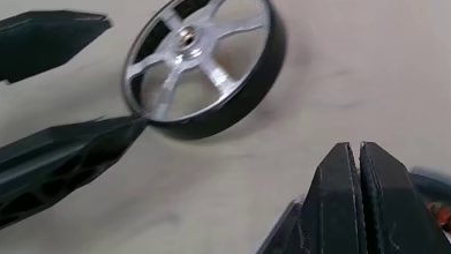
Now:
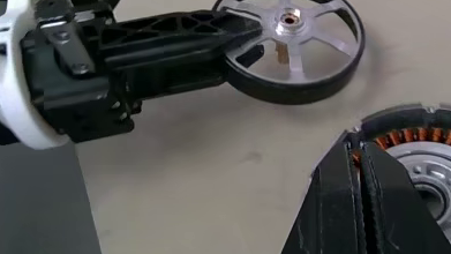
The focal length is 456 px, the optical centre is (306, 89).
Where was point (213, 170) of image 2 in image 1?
[117, 238]
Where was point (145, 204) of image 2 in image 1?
out of view
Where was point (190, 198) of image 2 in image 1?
out of view
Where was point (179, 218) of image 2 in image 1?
out of view
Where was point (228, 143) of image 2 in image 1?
[138, 199]
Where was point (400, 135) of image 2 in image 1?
hidden
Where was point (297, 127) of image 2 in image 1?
[226, 179]
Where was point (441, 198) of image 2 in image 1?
out of view
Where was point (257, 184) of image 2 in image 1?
out of view
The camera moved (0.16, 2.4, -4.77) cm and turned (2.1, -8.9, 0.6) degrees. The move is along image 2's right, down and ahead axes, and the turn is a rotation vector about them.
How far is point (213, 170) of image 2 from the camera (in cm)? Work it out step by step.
Same point in image 1: (117, 238)
Lens distortion: small
With the camera's turn undone = (117, 238) rotated by (-2.1, 8.9, -0.6) degrees = (195, 250)
Parallax in y = 250 - 170 = 80 px
Pixels from centre = 250 - 89 = 161 px
Depth = (focal length * move down - pixels from centre * move ahead) / parallax = (456 * 2.4 - 161 * (-4.77)) / 80 = (1094.4 - (-767.97)) / 80 = 1862.37 / 80 = 23.3 cm
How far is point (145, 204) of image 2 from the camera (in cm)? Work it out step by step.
Same point in image 1: out of view, so can't triangulate
Estimated depth ~ 22.5 cm
